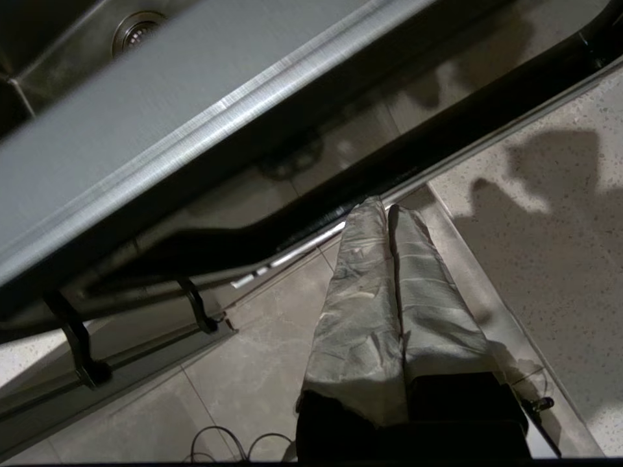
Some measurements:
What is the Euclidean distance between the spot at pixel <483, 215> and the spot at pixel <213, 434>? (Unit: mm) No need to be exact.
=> roughly 1277 mm
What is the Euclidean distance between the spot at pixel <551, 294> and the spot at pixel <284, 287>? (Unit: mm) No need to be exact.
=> roughly 966 mm
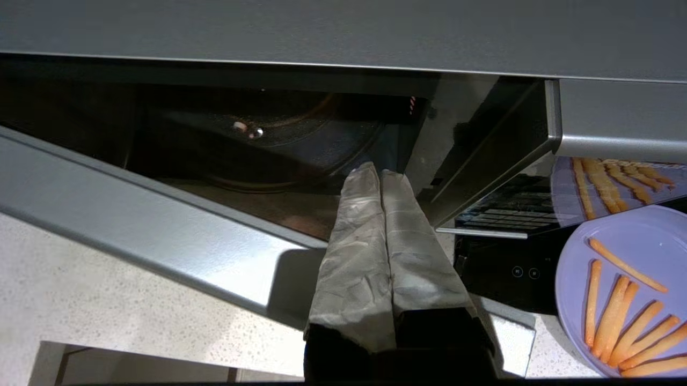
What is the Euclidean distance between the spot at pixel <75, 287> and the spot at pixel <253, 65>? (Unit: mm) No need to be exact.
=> roughly 419 mm
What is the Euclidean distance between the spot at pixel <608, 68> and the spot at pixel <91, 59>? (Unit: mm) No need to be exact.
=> roughly 210 mm
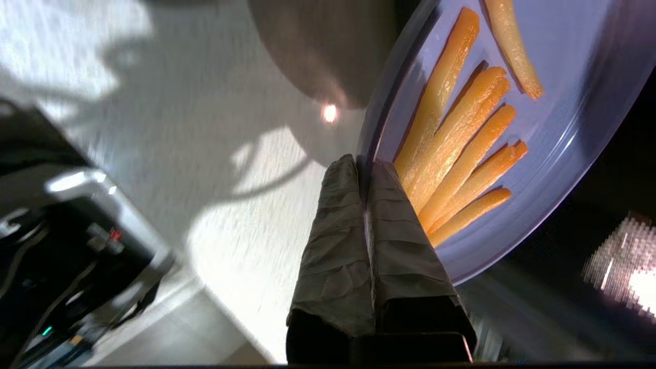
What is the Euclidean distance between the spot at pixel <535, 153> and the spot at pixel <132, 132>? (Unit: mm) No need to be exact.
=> roughly 253 mm
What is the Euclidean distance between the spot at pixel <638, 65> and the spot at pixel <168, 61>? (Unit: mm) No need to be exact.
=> roughly 264 mm
